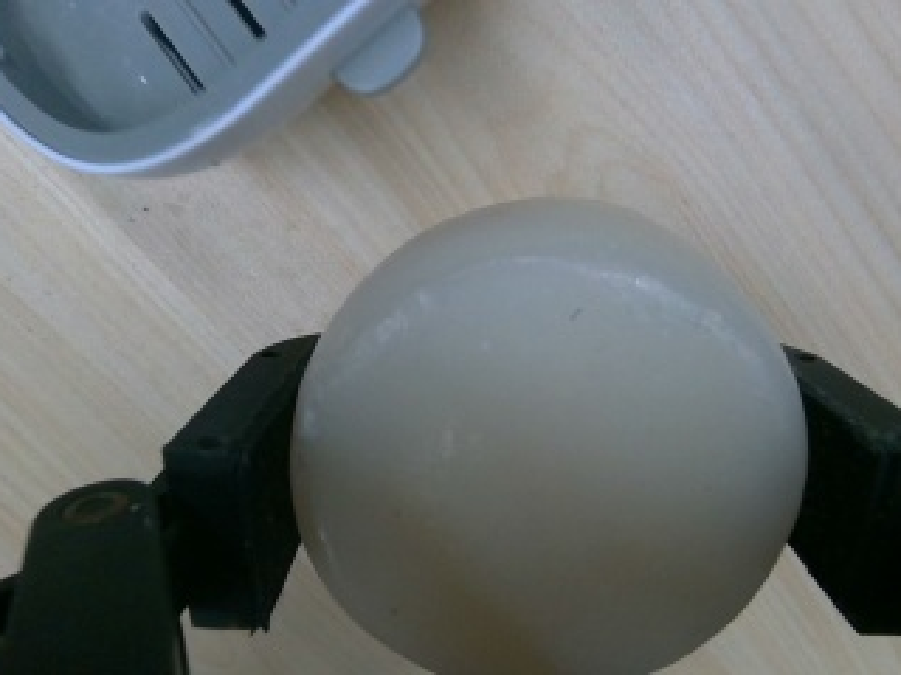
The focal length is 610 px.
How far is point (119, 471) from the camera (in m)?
0.187
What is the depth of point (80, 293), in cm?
17.3
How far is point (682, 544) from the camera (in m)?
0.074
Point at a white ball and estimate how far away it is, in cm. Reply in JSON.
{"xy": [547, 468], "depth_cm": 7.2}
